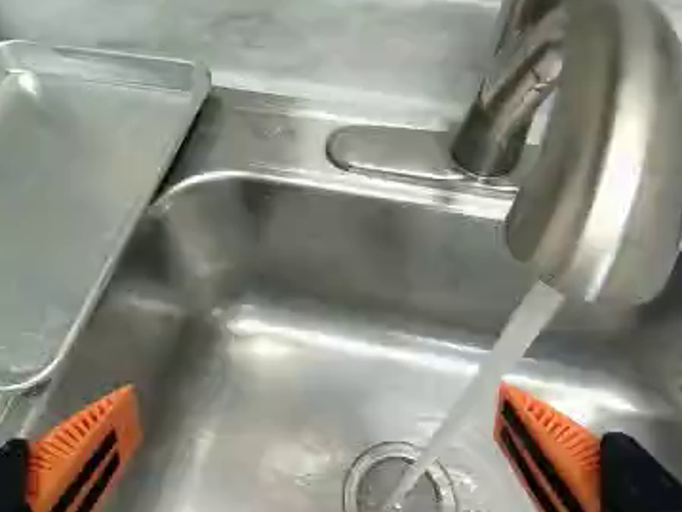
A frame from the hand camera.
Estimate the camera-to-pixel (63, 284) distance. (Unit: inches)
12.5 inches
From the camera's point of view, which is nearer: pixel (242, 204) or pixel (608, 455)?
pixel (608, 455)
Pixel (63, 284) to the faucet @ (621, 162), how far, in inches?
13.3 inches
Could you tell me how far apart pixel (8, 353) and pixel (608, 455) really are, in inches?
13.2 inches
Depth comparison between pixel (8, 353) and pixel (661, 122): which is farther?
pixel (8, 353)
